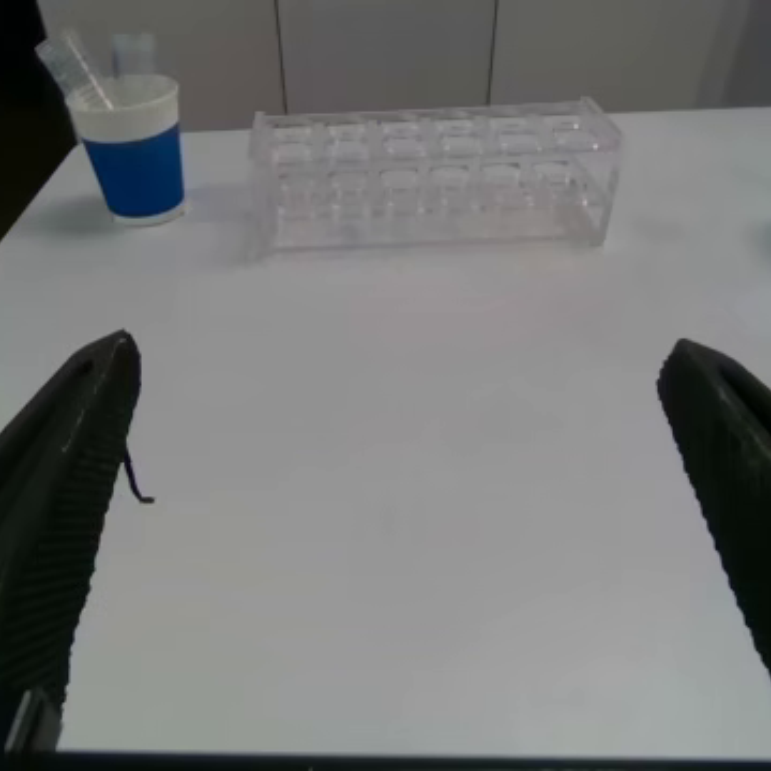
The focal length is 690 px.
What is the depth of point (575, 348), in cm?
38.9
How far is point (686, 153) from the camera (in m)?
0.582
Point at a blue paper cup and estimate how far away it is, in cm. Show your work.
Position in the image: (129, 135)
Edges: (122, 80), (131, 224)
Apparent size = sqrt((131 - 122)**2 + (224 - 80)**2) = 144 px
Physical size ~ 10.3 cm
Distance = focal length * physical size / apparent size = 690 * 10.3 / 144 = 49.4 cm
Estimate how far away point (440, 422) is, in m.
0.350
